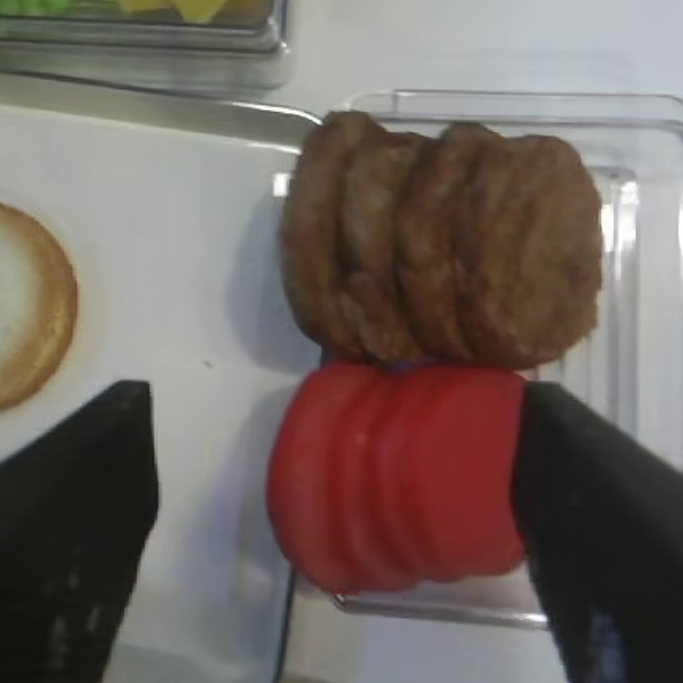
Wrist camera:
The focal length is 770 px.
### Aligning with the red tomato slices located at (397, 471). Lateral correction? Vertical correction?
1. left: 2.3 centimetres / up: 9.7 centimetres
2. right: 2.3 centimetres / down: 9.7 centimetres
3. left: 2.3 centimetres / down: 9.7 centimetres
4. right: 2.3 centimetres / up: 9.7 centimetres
2

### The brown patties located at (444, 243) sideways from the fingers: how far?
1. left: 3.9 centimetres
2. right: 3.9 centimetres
2

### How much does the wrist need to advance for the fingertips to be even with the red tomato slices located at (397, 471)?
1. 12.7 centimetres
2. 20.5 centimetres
1

